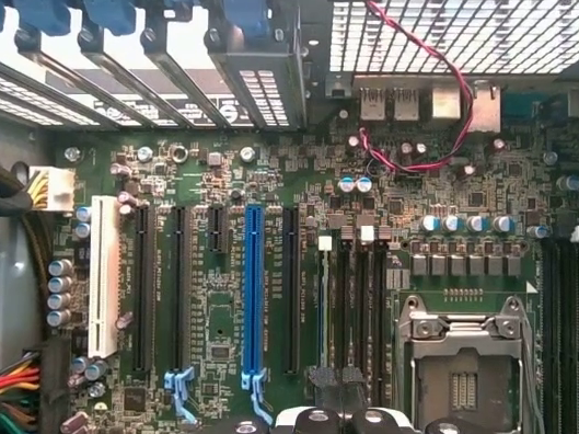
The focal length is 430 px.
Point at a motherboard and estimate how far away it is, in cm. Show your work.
Pixel: (271, 258)
Endpoints: (67, 292), (544, 271)
Apparent size = sqrt((544 - 67)^2 + (292 - 271)^2) = 477 px
Physical size ≈ 26.9 cm
Distance from the camera = focal length * physical size / apparent size = 430 * 26.9 / 477 = 24.2 cm
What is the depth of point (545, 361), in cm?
23.7
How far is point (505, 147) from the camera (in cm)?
24.3
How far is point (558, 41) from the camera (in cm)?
17.0
